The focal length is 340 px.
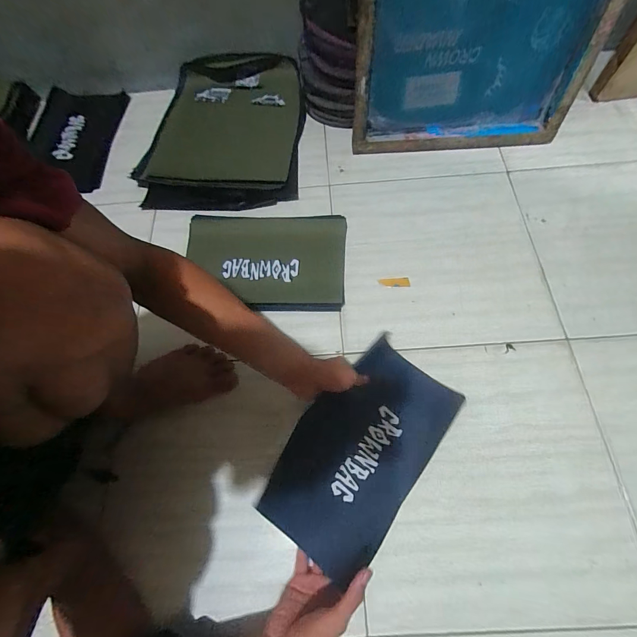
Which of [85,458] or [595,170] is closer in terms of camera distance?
[85,458]

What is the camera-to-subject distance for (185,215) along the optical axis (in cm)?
75.4

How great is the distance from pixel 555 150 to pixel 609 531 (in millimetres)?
758

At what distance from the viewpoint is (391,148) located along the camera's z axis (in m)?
0.78

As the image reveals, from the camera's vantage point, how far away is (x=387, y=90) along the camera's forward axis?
2.334 ft

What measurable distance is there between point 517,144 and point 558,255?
29.9cm

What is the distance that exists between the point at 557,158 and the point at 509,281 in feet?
1.19

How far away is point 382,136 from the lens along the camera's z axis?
77.9cm

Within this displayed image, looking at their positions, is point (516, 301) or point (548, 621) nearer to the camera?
point (548, 621)

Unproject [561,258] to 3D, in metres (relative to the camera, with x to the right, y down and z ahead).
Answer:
(0.480, -0.118, 0.665)

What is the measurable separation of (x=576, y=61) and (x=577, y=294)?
464 mm

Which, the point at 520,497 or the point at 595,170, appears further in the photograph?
the point at 595,170

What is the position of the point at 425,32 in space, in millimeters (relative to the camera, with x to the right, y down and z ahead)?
(199, -532, 625)

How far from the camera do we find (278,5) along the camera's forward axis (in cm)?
75.5

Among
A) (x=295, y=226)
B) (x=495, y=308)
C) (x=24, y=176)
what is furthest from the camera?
(x=295, y=226)

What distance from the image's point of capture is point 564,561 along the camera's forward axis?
1.561 feet

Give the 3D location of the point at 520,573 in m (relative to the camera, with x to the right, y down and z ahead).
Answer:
(0.286, 0.360, 0.475)

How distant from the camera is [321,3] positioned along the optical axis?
2.284ft

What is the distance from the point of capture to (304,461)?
1.682 feet

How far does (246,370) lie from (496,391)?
0.43 meters

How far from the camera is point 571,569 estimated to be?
473mm

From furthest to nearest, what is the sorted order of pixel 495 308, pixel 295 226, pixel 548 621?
pixel 295 226
pixel 495 308
pixel 548 621

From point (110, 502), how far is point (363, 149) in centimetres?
84.6
